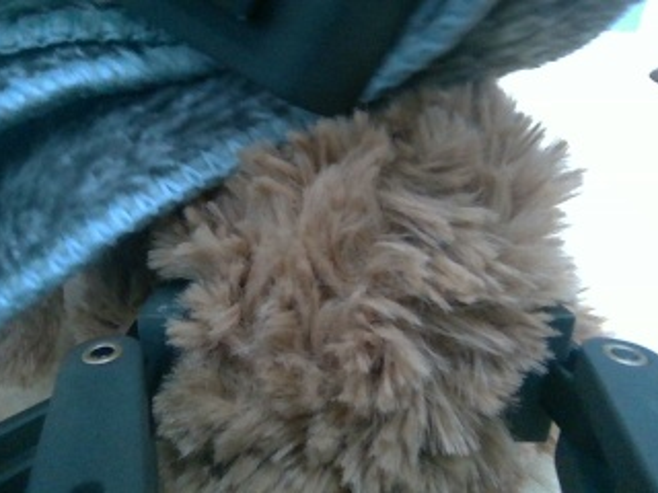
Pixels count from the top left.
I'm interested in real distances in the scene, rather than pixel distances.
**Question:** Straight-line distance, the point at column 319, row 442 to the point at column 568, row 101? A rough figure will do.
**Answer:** Approximately 33 centimeters

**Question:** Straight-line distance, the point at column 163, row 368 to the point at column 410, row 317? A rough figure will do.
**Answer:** Approximately 4 centimeters

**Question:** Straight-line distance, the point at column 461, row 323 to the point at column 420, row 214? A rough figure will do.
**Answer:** Approximately 2 centimeters

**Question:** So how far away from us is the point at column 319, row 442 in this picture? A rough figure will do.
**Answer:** Approximately 7 centimeters

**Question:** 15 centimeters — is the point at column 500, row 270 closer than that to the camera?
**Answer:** Yes

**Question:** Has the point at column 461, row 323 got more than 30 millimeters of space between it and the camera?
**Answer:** Yes

